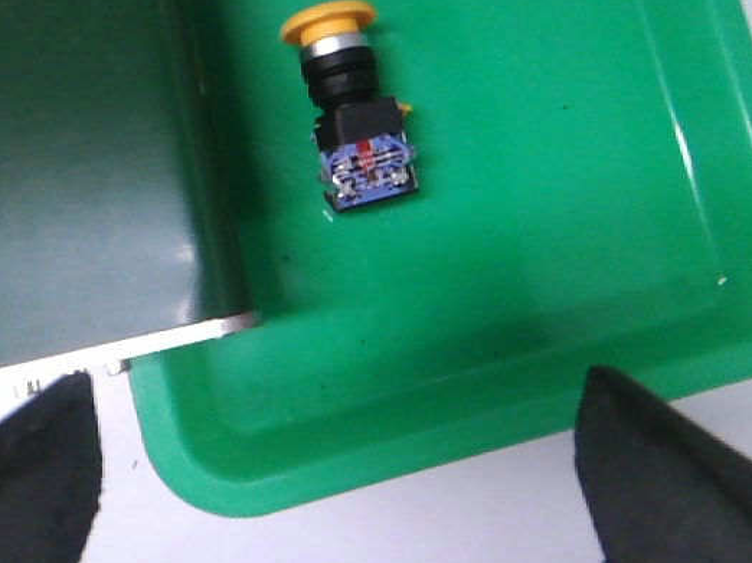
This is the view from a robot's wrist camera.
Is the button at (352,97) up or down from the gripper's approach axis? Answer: Up.
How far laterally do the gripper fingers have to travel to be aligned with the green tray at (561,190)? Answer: 8.8 cm right.
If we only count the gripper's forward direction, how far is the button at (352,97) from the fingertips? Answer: Approximately 17.1 cm.
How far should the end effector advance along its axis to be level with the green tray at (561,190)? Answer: Approximately 18.7 cm.
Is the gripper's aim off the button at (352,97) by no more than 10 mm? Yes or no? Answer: No.
